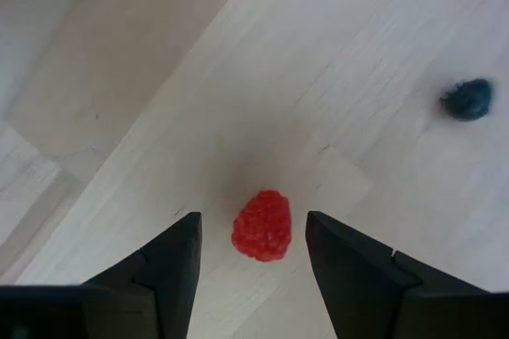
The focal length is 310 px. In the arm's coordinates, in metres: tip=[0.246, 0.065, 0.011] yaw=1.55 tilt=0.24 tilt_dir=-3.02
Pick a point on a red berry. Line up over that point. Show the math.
Red berry: at (263, 226)
Spot straight below the gripper: (246, 218)
Offset right in the picture ≈ 0.006 m
Offset up in the picture ≈ -0.002 m
Picture right, in the arm's axes = (cos(yaw), sin(yaw)) = (cos(1.55), sin(1.55)) = (0.021, 1.000)
Picture up, in the arm's axes = (-sin(yaw), cos(yaw)) = (-1.000, 0.021)
Move = offset right · picture right + offset up · picture up = 0.006 · (0.021, 1.000) + (-0.002) · (-1.000, 0.021) = (0.002, 0.006) m
Target = tip + move = (0.246, 0.065) + (0.002, 0.006) = (0.248, 0.071) m
Distance to move = √(0.002² + 0.006²) = 0.006 m
Lined up already (within 0.02 m)? 0.006 < 0.02, so yes
